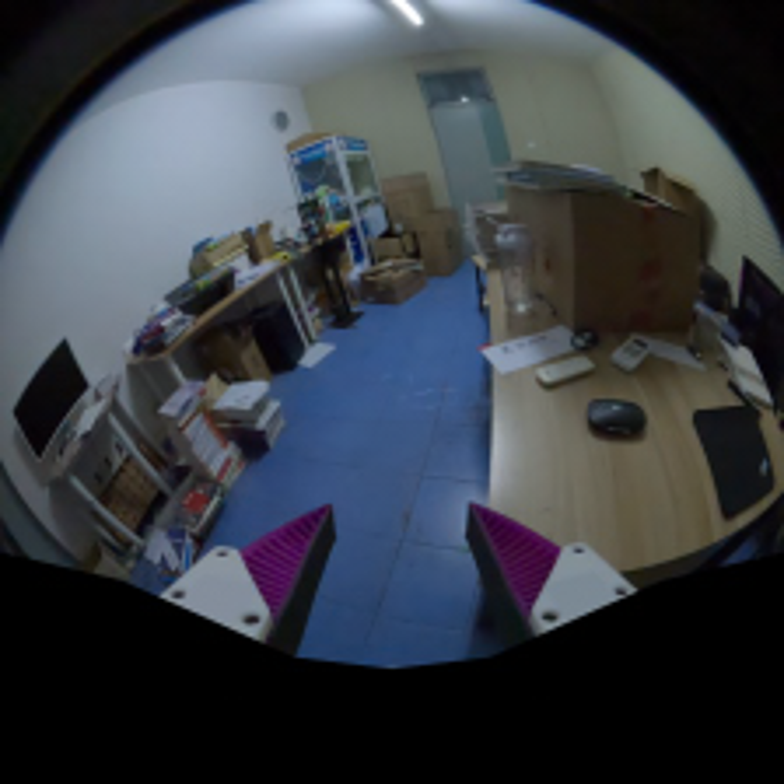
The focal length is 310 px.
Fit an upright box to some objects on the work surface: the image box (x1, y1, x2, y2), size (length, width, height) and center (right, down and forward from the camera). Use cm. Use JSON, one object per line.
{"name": "black computer mouse", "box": [588, 399, 648, 438], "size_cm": [9.3, 4.3, 3.1], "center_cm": [32.5, 3.8, 35.5]}

